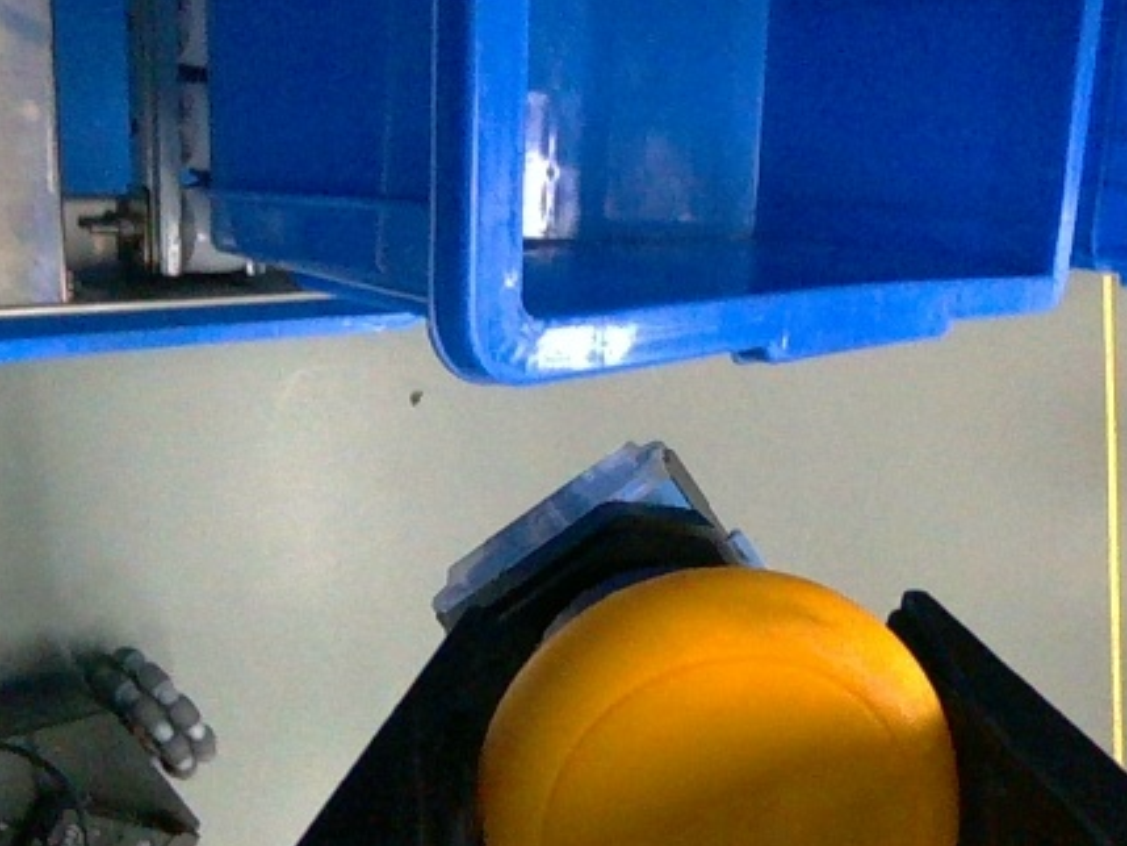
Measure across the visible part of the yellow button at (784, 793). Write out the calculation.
True span ≈ 3.6 cm
Edges: (479, 793), (957, 793)
Apparent span = 957 - 479 = 478 px
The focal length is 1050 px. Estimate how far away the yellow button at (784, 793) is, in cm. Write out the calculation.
Depth = focal length * true span / apparent span = 1050 * 3.6 / 478 = 7.9 cm
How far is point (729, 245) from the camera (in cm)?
54.6
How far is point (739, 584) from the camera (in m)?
0.076
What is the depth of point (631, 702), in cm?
7.2
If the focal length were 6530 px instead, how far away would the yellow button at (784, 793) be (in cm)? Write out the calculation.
Depth = focal length * true span / apparent span = 6530 * 3.6 / 478 = 49.2 cm
